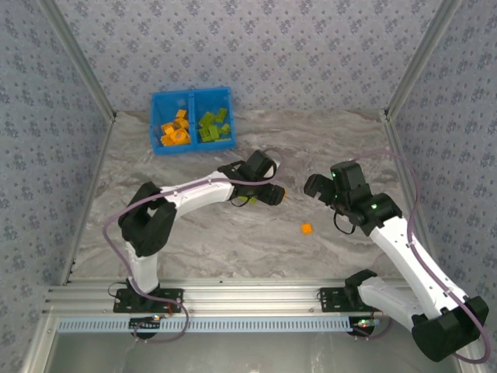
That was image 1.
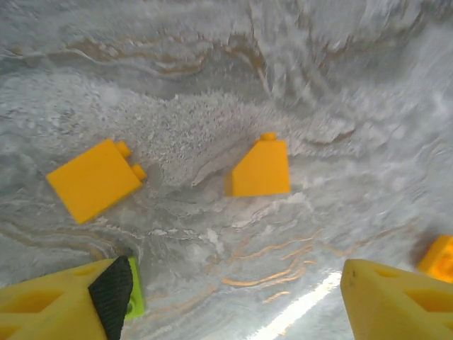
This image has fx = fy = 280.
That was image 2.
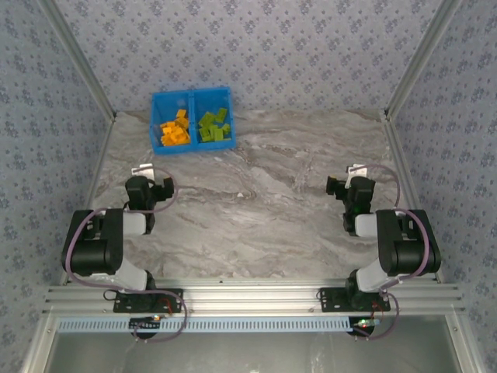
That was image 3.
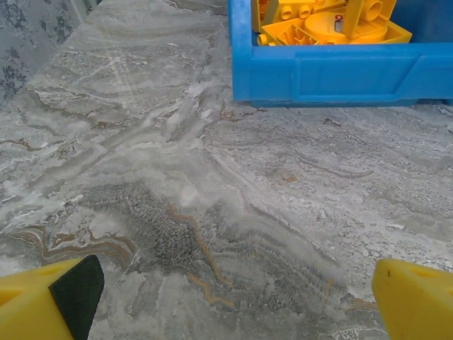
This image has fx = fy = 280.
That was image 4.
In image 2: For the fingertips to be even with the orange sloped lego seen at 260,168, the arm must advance 6.5 cm.
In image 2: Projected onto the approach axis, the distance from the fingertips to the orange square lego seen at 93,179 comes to 6.2 cm.
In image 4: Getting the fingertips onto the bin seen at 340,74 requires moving 6.7 cm right, 5.1 cm up and 11.6 cm forward.
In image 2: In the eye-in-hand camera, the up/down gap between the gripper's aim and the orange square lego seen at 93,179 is 0.3 cm up.
